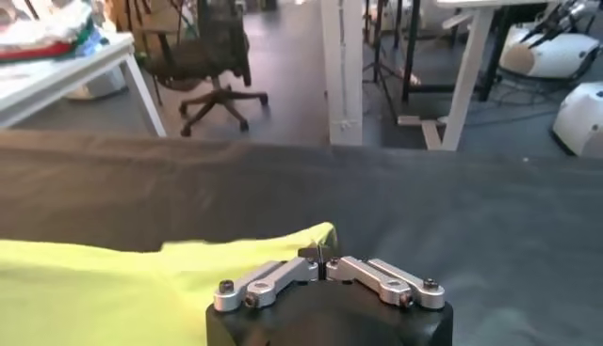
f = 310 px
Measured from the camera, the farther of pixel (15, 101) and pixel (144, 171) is pixel (15, 101).
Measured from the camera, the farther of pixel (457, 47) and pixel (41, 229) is pixel (457, 47).
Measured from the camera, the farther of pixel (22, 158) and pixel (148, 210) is pixel (22, 158).
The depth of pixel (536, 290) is 9.5 inches.
